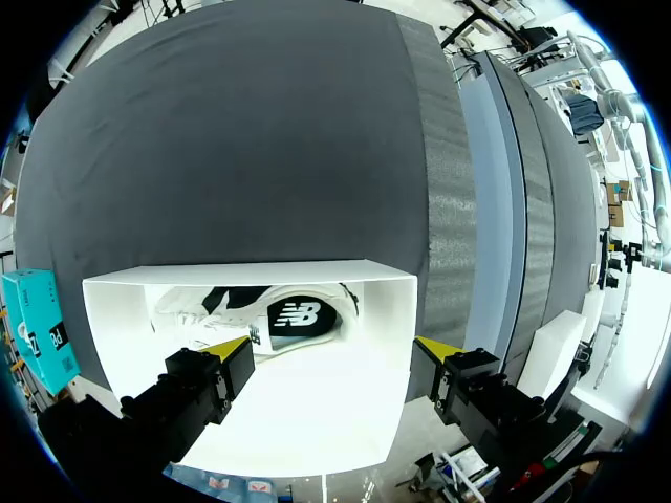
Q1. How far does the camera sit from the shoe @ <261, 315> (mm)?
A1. Looks like 212mm.

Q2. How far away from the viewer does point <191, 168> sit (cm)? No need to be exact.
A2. That's 27cm.

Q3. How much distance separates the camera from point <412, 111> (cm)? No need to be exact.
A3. Depth: 33cm.

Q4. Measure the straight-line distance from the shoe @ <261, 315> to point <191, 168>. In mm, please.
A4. They're about 247mm apart.

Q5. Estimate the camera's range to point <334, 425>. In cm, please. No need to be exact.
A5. About 32cm from the camera.

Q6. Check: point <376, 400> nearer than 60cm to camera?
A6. yep

